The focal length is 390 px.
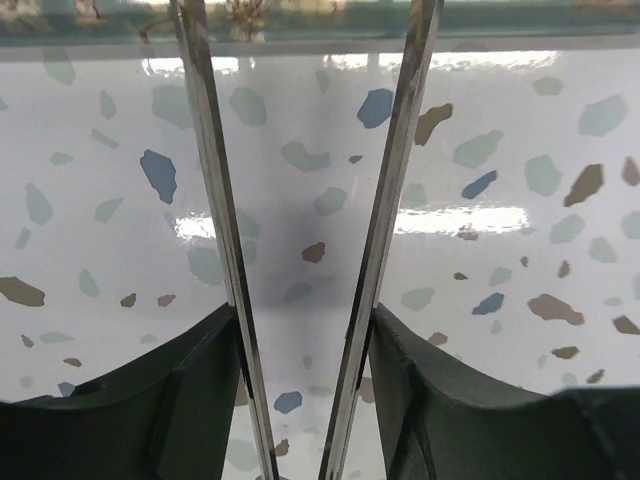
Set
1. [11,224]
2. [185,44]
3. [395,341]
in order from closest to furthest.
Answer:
[395,341] < [185,44] < [11,224]

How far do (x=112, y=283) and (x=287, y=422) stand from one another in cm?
10.9

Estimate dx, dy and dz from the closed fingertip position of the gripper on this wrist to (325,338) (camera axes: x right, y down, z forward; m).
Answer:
(0.008, 0.020, 0.036)

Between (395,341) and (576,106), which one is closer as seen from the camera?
(395,341)

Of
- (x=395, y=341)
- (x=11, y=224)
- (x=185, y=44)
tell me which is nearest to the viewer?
(x=395, y=341)

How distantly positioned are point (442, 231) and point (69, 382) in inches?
7.47

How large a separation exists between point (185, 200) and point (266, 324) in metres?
0.066

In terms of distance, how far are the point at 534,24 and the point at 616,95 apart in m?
0.047

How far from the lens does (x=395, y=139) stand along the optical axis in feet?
0.504

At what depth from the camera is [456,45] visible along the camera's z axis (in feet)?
0.468

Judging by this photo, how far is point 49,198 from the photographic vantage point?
0.511 ft

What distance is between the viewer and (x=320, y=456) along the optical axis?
0.210 m

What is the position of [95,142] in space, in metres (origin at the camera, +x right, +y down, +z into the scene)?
(-0.089, -0.039, 0.149)

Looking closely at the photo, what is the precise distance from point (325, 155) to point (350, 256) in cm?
4.5

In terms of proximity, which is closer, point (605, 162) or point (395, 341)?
point (395, 341)

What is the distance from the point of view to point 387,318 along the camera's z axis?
0.120 metres

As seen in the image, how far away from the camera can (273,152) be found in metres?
0.154

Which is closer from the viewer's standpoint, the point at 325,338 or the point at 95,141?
the point at 95,141

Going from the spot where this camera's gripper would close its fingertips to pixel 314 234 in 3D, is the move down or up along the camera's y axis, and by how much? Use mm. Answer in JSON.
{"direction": "up", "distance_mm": 28}

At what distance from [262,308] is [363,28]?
0.120 meters

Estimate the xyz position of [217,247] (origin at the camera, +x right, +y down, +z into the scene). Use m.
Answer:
(-0.046, 0.002, 0.166)

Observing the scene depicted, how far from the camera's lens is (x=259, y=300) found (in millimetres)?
176

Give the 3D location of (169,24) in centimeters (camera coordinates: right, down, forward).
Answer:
(-5.2, -7.3, 12.8)

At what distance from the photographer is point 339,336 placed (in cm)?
18.4

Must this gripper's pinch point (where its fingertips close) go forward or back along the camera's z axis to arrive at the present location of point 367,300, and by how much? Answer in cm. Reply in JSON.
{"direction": "forward", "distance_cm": 2.9}

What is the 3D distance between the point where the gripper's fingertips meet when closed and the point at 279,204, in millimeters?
44

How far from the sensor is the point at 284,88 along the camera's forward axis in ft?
0.478
